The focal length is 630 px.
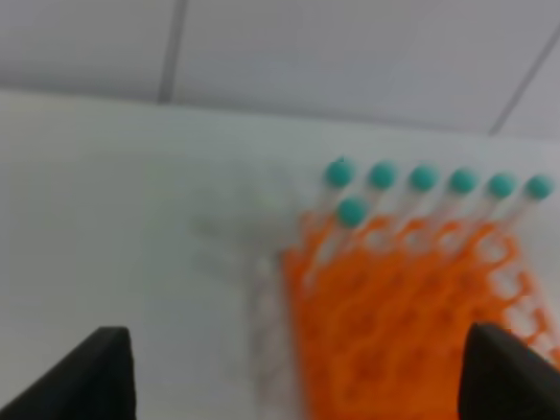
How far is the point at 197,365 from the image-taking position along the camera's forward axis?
42.8cm

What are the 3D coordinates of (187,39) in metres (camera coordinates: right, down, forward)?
(-0.081, -0.150, 0.560)

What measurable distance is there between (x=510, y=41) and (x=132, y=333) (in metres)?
0.454

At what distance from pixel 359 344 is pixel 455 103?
0.335 metres

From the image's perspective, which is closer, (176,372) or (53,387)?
(53,387)

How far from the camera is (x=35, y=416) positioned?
0.088 metres

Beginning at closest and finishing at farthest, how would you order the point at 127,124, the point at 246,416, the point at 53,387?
the point at 53,387 < the point at 246,416 < the point at 127,124

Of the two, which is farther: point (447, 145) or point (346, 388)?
point (447, 145)

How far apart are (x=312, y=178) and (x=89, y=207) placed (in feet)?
0.671

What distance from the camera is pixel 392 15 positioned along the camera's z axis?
1.913 feet

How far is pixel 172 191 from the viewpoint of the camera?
1.718 ft

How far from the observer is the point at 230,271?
1.580ft

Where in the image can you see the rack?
[402, 317]

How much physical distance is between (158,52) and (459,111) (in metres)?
0.321

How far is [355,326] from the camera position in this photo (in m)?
0.447

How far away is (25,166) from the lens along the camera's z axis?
19.71 inches

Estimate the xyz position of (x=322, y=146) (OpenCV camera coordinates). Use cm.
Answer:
(4.2, -6.3, 62.7)

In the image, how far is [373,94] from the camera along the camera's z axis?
0.643 metres
